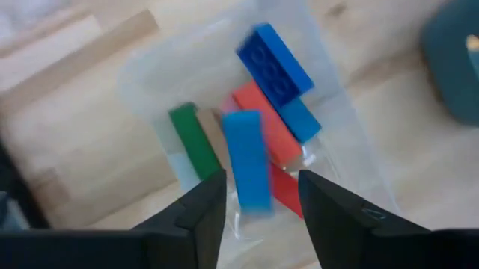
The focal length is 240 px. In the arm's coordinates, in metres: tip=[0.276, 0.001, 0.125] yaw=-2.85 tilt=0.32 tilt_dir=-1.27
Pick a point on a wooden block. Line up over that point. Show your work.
Wooden block: pixel (283, 146)
Going straight down, the gripper lands at: (252, 151)
Error right in the image ≈ 0.025 m
Error up in the image ≈ 0.008 m
Image right, in the arm's axes = (cos(yaw), sin(yaw)) = (cos(-2.85), sin(-2.85)) = (-0.958, -0.287)
Image up, in the arm's axes = (-sin(yaw), cos(yaw)) = (0.287, -0.958)
Move = error right × image right + error up × image up = 0.025 × (-0.958, -0.287) + 0.008 × (0.287, -0.958) = (-0.022, -0.015) m
Target = tip + move = (0.276, 0.001) + (-0.022, -0.015) = (0.254, -0.014) m
Distance to move = √((-0.022)² + (-0.015)²) = 0.027 m
Lined up already (within 0.02 m)? 0.027 ≥ 0.02, so no
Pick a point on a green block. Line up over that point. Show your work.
Green block: pixel (200, 152)
Going straight down, the gripper lands at: (252, 151)
Error right in the image ≈ -0.050 m
Error up in the image ≈ 0.001 m
Image right, in the arm's axes = (cos(yaw), sin(yaw)) = (cos(-2.85), sin(-2.85)) = (-0.958, -0.287)
Image up, in the arm's axes = (-sin(yaw), cos(yaw)) = (0.287, -0.958)
Move = error right × image right + error up × image up = -0.050 × (-0.958, -0.287) + 0.001 × (0.287, -0.958) = (0.048, 0.013) m
Target = tip + move = (0.276, 0.001) + (0.048, 0.013) = (0.324, 0.014) m
Distance to move = √(0.048² + 0.013²) = 0.050 m
Lined up already (within 0.02 m)? 0.050 ≥ 0.02, so no
